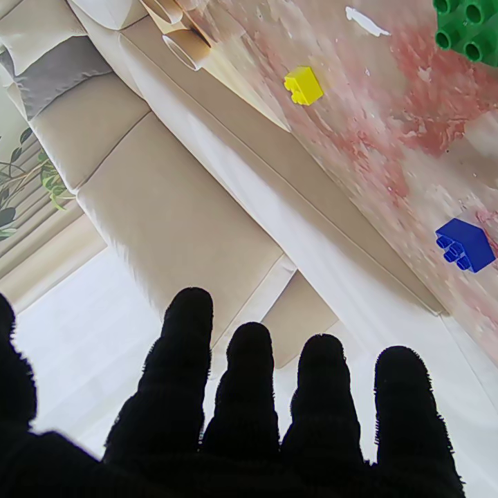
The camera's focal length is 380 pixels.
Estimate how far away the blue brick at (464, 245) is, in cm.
27.7
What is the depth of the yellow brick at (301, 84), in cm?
36.0
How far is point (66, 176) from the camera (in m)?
0.68
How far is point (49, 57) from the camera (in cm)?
76.7
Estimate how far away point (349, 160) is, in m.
0.43
